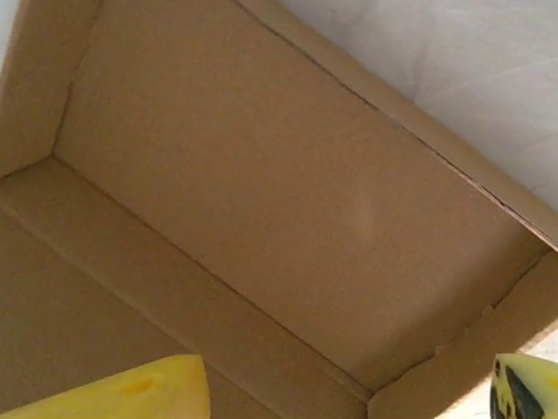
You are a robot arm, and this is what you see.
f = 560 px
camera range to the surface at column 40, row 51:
23.0 cm
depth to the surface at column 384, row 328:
26.5 cm
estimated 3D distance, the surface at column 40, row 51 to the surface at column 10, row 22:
5.0 cm
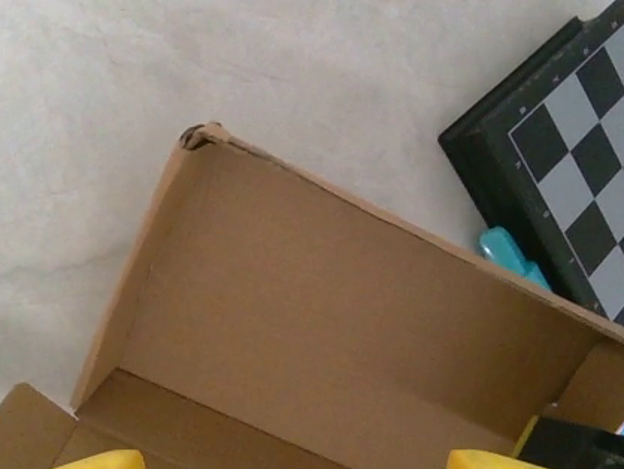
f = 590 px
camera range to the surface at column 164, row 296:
28.5 cm
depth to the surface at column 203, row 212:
27.2 cm
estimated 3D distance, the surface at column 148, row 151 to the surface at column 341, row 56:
14.0 cm
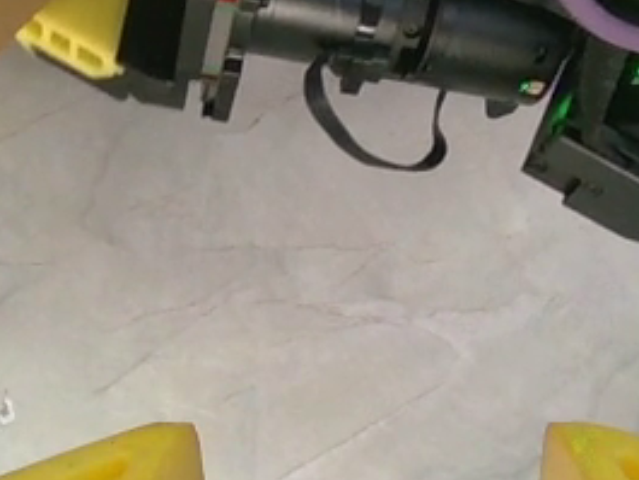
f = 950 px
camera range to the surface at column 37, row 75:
37.0 cm
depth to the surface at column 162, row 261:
38.5 cm
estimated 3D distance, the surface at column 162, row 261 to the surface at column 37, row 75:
8.8 cm
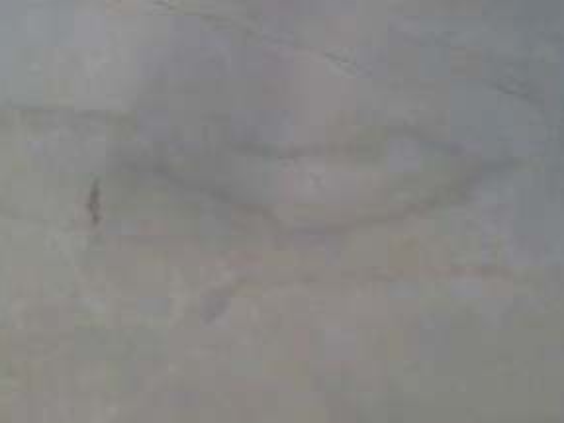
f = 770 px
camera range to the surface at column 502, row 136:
20.6 cm
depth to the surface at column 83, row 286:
17.2 cm
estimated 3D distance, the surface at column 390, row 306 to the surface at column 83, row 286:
6.9 cm
